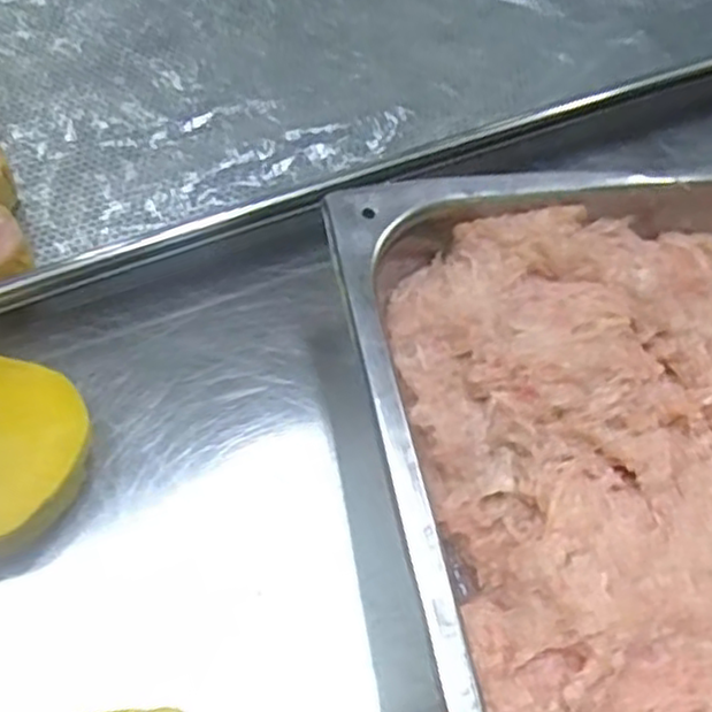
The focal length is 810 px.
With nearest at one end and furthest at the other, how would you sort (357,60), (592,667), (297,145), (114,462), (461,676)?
(461,676) < (592,667) < (114,462) < (297,145) < (357,60)

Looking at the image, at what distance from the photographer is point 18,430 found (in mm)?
322

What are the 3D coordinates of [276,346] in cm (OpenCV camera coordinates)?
(-3.8, -0.4, 38.8)

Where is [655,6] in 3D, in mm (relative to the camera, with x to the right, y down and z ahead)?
(197, -230, 546)

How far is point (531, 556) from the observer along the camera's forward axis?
0.300 m

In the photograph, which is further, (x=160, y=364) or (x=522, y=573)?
(x=160, y=364)

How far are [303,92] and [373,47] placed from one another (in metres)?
0.065

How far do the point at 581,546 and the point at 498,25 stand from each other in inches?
14.11

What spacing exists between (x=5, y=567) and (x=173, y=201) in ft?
0.643

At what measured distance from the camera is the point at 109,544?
1.092ft

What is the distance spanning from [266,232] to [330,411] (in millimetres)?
105

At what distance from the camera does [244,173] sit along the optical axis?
426mm

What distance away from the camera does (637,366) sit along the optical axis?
0.341 m

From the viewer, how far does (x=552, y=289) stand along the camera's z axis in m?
0.350

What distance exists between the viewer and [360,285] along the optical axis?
32.3cm

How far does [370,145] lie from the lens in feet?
1.458

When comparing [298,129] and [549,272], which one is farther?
[298,129]

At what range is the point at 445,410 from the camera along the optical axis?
32.5cm

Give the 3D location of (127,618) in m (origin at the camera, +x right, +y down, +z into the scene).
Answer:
(-0.096, 0.110, 0.334)

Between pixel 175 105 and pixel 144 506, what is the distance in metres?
0.236

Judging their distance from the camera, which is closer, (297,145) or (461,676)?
(461,676)

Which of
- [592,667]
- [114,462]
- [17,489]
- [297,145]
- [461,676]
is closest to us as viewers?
[461,676]

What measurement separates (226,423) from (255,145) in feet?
0.519
